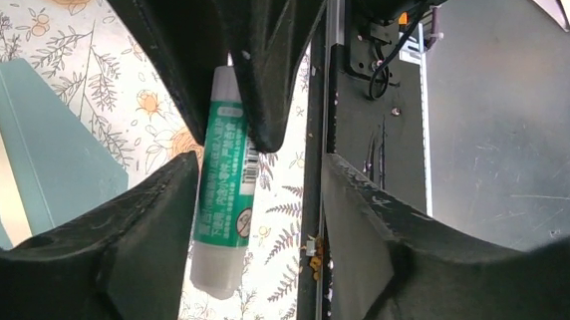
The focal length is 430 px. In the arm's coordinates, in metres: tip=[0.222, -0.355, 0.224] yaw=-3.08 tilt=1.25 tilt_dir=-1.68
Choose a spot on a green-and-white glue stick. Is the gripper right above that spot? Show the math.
Green-and-white glue stick: at (230, 155)
Where the gripper would land: (256, 163)
Offset right in the picture ≈ -0.011 m
Offset up in the picture ≈ 0.001 m
Picture right, in the arm's axes = (cos(yaw), sin(yaw)) = (cos(-3.08), sin(-3.08)) = (-0.998, -0.062)
Picture up, in the arm's axes = (-sin(yaw), cos(yaw)) = (0.062, -0.998)
Move = offset right · picture right + offset up · picture up = -0.011 · (-0.998, -0.062) + 0.001 · (0.062, -0.998) = (0.011, 0.000) m
Target = tip + move = (0.222, -0.355) + (0.011, 0.000) = (0.233, -0.355) m
Length of the move = √(0.011² + 0.000²) = 0.011 m
Lined up (within 0.02 m)? 0.011 < 0.02, so yes
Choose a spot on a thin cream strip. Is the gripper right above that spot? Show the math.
Thin cream strip: at (10, 204)
Where the gripper would land: (256, 163)
Offset right in the picture ≈ -0.089 m
Offset up in the picture ≈ 0.002 m
Picture right, in the arm's axes = (cos(yaw), sin(yaw)) = (cos(-3.08), sin(-3.08)) = (-0.998, -0.062)
Picture up, in the arm's axes = (-sin(yaw), cos(yaw)) = (0.062, -0.998)
Move = offset right · picture right + offset up · picture up = -0.089 · (-0.998, -0.062) + 0.002 · (0.062, -0.998) = (0.089, 0.004) m
Target = tip + move = (0.222, -0.355) + (0.089, 0.004) = (0.311, -0.351) m
Length of the move = √(0.089² + 0.004²) = 0.089 m
Lined up (within 0.02 m)? 0.089 ≥ 0.02, so no
